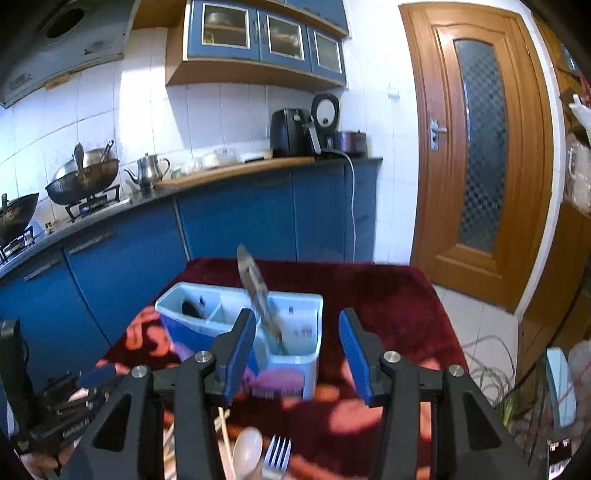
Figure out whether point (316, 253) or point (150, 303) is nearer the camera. Point (150, 303)
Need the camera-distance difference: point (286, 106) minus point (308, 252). About 20.3 cm
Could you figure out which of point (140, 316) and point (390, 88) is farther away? Point (390, 88)
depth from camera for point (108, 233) About 45.1 cm
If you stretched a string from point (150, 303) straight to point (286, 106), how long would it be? About 143.5 cm
